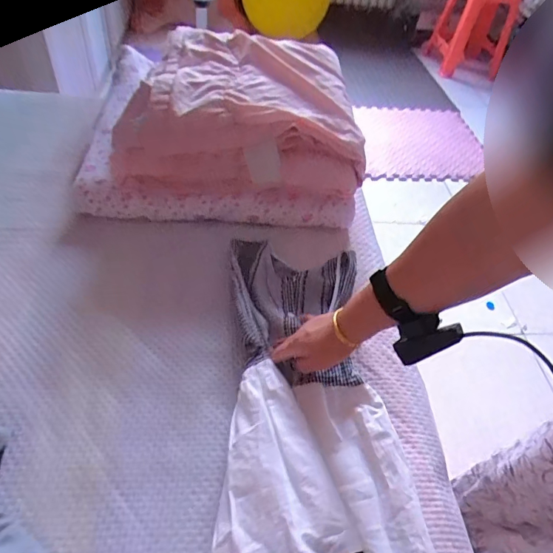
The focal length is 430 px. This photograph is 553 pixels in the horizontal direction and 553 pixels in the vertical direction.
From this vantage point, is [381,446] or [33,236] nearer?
[381,446]

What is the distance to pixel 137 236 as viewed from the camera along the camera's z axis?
33.68 inches

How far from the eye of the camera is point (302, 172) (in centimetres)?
81.6

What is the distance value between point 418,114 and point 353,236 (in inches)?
73.70

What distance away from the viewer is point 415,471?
22.42 inches

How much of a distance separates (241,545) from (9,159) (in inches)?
37.03

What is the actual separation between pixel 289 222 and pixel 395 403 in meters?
0.400

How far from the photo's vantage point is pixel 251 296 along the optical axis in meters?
0.718

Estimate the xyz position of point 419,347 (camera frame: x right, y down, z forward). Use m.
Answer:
(0.154, 0.077, 0.464)

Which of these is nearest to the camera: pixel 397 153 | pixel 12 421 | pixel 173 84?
pixel 12 421

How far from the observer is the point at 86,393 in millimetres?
614

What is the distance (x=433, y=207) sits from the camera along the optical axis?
74.34 inches

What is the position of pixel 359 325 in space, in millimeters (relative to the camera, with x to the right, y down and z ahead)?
(102, 60, 532)

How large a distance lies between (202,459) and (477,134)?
2.381 meters

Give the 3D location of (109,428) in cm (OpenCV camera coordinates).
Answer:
(-22.3, 20.3, 57.8)

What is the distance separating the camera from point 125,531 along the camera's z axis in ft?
1.654

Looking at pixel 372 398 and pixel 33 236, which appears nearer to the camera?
pixel 372 398

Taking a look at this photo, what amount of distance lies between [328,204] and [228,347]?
13.95 inches

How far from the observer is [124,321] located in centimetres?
70.5

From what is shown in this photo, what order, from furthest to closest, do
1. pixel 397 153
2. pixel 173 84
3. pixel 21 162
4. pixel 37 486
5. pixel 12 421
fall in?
pixel 397 153 > pixel 21 162 > pixel 173 84 > pixel 12 421 > pixel 37 486

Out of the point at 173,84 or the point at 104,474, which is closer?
the point at 104,474

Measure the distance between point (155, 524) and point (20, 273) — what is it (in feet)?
1.663

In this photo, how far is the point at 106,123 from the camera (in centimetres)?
94.3
